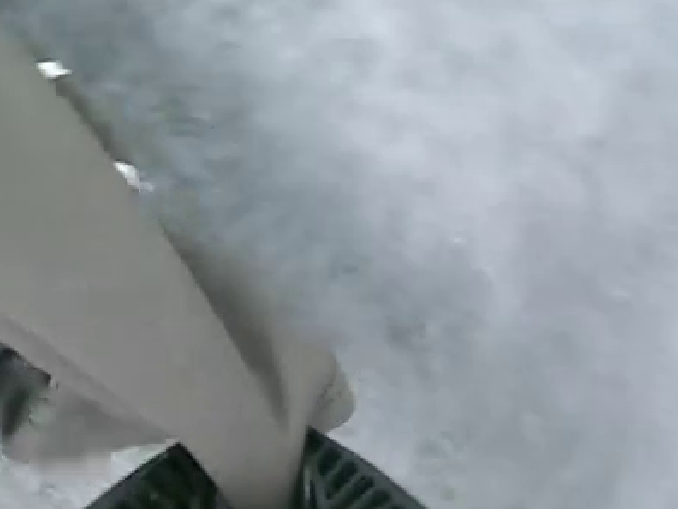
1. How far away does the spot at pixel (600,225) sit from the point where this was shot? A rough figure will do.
0.26 meters
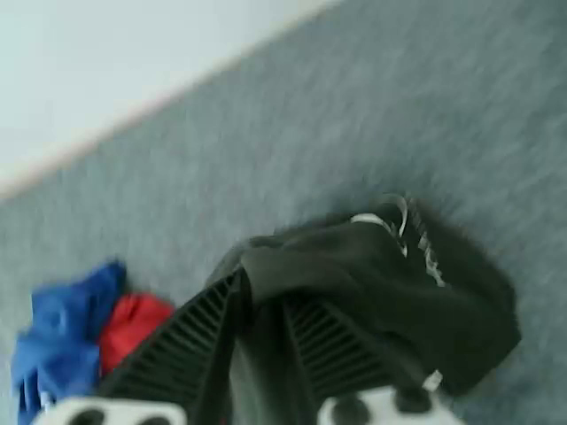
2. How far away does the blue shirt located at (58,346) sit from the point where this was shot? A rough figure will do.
0.30 meters
